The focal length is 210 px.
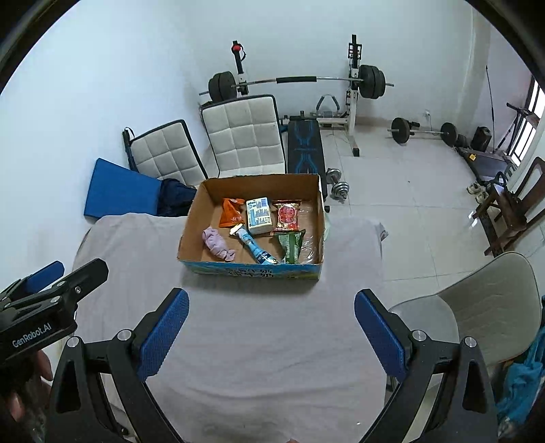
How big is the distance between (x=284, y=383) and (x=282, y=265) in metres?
0.261

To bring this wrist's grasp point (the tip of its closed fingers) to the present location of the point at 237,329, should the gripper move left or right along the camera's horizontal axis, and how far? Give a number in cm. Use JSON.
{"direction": "left", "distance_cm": 8.2}

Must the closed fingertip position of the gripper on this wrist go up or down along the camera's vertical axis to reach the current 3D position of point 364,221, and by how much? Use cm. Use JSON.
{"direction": "up", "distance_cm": 6.2}

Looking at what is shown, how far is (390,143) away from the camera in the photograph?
1.772 meters

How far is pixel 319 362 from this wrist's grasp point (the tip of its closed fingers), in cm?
36.2

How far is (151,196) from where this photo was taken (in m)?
0.973

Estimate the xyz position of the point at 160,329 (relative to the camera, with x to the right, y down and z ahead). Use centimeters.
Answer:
(-5.0, 4.4, 7.6)

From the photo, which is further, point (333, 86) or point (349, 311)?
point (333, 86)

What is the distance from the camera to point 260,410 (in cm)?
32.9

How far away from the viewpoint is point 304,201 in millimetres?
588

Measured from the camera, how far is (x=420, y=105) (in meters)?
1.562

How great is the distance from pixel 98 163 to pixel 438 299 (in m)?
1.598

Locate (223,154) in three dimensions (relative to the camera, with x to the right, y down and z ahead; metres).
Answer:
(-0.274, -0.425, 1.088)

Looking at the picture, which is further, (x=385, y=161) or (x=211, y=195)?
(x=385, y=161)

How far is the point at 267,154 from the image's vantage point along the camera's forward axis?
1.090 metres

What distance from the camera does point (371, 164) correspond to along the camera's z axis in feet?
5.341

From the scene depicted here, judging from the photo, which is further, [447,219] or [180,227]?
[447,219]

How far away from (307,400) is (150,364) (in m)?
0.426

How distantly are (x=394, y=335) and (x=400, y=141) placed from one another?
2.273 m

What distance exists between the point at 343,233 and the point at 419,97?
2209mm

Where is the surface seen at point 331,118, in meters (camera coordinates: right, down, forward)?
(0.588, -1.128, 1.823)

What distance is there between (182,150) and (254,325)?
3.107 feet

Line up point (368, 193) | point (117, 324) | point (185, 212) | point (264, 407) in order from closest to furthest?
point (264, 407)
point (117, 324)
point (185, 212)
point (368, 193)

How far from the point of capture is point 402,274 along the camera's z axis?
3.635 feet

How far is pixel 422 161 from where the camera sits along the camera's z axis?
1603mm

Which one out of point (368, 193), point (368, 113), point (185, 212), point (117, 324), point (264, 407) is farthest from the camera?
point (368, 113)

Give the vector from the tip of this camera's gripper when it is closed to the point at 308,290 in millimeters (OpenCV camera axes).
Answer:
(82, 102, 340)
